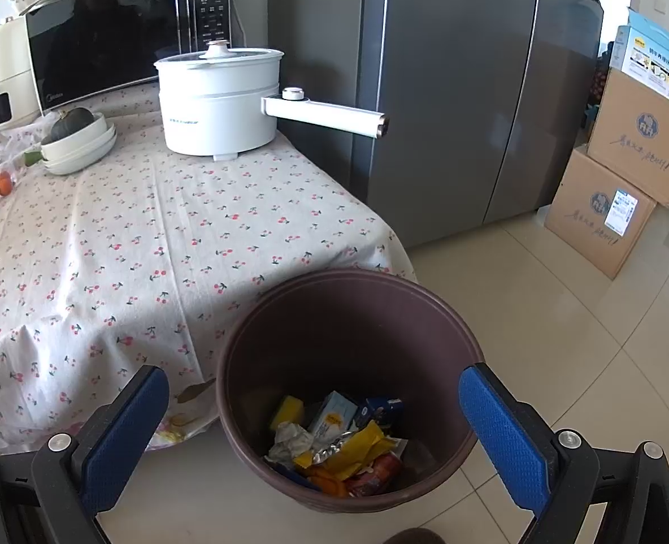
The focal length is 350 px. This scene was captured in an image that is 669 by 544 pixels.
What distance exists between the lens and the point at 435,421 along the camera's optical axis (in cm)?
39.8

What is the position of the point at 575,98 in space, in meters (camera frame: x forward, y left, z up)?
(0.773, -0.741, 0.519)

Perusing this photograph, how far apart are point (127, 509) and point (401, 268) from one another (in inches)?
22.16

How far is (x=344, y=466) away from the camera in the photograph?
409 mm

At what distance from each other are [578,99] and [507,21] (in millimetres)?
492

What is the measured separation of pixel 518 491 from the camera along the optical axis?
0.065m

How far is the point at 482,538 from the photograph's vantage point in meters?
0.394

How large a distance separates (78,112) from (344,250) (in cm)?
59.4

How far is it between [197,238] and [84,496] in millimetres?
354

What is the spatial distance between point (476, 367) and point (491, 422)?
0.069 ft

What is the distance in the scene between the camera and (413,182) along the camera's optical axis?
0.677 meters

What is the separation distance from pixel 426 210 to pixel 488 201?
0.235m

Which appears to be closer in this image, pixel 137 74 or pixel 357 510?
pixel 357 510

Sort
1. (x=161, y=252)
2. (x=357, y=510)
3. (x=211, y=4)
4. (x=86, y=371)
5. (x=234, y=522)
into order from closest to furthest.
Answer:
1. (x=357, y=510)
2. (x=86, y=371)
3. (x=161, y=252)
4. (x=234, y=522)
5. (x=211, y=4)

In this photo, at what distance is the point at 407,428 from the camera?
469 millimetres

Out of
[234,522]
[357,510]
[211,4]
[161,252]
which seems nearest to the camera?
[357,510]

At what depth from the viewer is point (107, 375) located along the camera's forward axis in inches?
11.53

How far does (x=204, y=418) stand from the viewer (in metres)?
0.407

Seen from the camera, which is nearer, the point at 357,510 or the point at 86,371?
the point at 357,510

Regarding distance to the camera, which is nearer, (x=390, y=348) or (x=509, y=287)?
(x=390, y=348)

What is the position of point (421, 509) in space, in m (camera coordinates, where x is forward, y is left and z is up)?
(0.438, -0.140, -0.368)

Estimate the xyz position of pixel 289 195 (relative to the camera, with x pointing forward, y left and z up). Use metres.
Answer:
(0.466, 0.062, 0.104)

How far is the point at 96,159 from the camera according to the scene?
0.528m
